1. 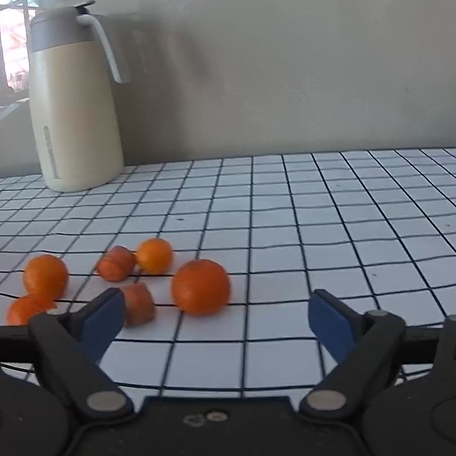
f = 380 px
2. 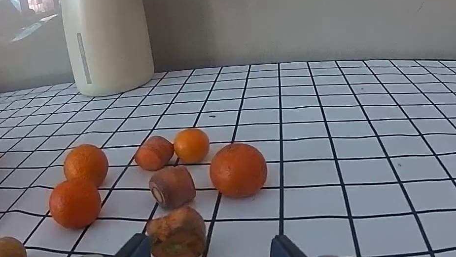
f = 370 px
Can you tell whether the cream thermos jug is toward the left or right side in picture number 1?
Left.
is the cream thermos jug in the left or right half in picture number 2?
Left.
